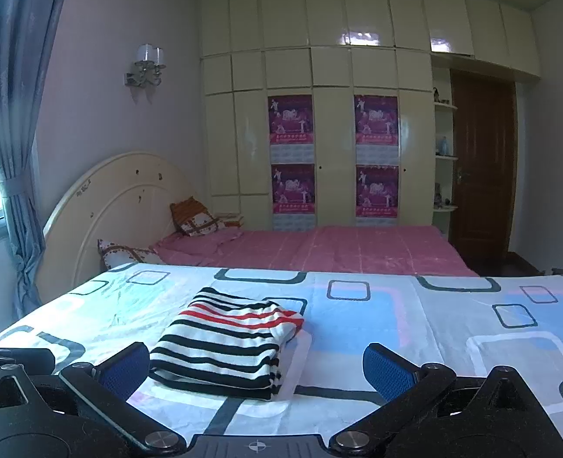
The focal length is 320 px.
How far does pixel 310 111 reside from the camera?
2571 millimetres

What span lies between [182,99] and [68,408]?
256.0cm

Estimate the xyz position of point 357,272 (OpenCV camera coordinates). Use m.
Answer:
(0.351, 0.194, 1.445)

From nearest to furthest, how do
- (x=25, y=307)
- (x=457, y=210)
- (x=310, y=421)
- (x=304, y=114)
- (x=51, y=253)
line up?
(x=310, y=421), (x=25, y=307), (x=51, y=253), (x=304, y=114), (x=457, y=210)

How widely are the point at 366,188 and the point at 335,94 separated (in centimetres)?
82.4

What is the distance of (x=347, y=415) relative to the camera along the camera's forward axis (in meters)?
0.373

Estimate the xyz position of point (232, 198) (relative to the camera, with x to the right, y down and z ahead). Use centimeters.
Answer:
(-43.0, -27.7, 284.0)

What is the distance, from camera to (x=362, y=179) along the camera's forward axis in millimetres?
2658

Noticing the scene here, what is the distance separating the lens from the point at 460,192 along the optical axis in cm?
291.7

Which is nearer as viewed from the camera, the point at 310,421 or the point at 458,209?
the point at 310,421

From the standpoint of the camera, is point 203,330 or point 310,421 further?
point 203,330

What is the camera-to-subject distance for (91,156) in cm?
137.6

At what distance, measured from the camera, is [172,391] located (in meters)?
0.422

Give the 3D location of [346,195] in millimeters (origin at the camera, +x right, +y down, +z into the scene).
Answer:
(556, -294, 2708)

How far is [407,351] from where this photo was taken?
506 mm

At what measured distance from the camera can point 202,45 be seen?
250.8 centimetres

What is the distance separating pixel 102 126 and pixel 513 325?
184.3 cm

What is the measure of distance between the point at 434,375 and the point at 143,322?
0.653 meters

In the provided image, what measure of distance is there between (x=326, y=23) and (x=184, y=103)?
1366 millimetres

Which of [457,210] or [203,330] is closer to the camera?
[203,330]

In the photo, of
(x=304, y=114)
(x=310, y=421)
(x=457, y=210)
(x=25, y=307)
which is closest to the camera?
(x=310, y=421)

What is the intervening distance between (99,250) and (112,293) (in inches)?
29.88

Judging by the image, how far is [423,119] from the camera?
2.444 m
